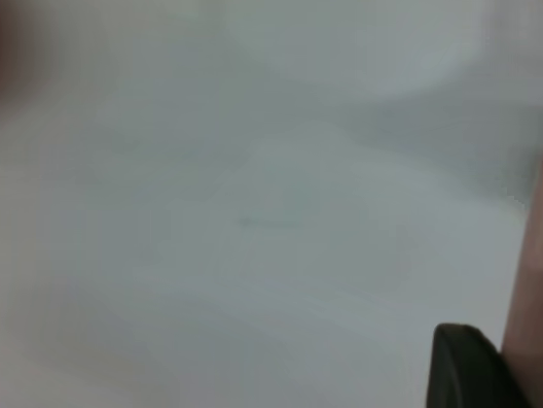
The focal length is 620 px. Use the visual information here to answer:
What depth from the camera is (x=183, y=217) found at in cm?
26.9

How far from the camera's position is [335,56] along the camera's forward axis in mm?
230

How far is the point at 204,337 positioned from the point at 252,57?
13.3 cm

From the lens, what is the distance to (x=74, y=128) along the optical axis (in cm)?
26.7

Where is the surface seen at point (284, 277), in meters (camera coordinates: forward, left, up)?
(0.268, -0.006, -0.032)

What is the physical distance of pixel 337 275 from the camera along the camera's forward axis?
0.856 ft

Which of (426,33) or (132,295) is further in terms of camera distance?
(132,295)

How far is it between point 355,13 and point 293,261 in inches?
4.02

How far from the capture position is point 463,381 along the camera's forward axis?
0.326 ft

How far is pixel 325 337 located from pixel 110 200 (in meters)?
0.112

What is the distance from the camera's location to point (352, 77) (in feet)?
0.755

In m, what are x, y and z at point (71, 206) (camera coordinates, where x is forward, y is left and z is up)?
(0.282, 0.090, -0.001)

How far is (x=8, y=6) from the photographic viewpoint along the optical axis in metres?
0.263

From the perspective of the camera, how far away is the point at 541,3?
0.685 feet

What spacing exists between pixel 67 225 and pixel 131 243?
32 mm

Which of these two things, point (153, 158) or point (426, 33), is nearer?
point (426, 33)

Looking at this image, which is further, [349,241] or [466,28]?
[349,241]

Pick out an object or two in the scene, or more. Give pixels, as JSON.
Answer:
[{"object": "pink spoon", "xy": [542, 275]}]
